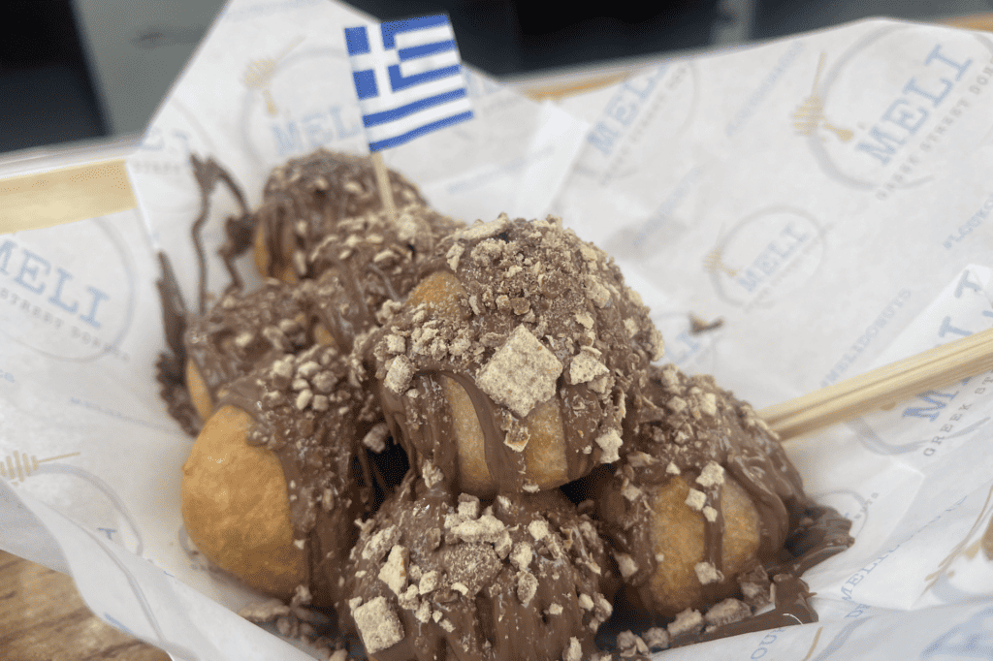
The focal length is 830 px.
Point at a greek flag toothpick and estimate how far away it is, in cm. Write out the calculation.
Position in the image: (407, 78)
Edges: (401, 19), (412, 139)
Size in pixels = sqrt((412 - 401)**2 + (139 - 19)**2) = 121 px
Physical size ~ 2.5 cm
Depth = focal length * physical size / size in pixels = 830 * 2.5 / 121 = 17.1 cm
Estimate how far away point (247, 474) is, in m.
0.13
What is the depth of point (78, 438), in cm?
14.2
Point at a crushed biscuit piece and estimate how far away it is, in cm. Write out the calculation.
Position in the image: (521, 372)
Edges: (498, 403), (541, 343)
Size in pixels = sqrt((541 - 498)**2 + (403 - 343)**2) = 74 px
Physical size ~ 1.0 cm
Depth = focal length * physical size / size in pixels = 830 * 1.0 / 74 = 11.2 cm
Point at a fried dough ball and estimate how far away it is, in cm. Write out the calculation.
Position in the image: (513, 359)
Edges: (424, 469), (596, 249)
Size in pixels = sqrt((596 - 424)**2 + (469 - 249)**2) = 279 px
Physical size ~ 4.0 cm
Depth = focal length * physical size / size in pixels = 830 * 4.0 / 279 = 11.9 cm
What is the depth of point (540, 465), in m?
0.12
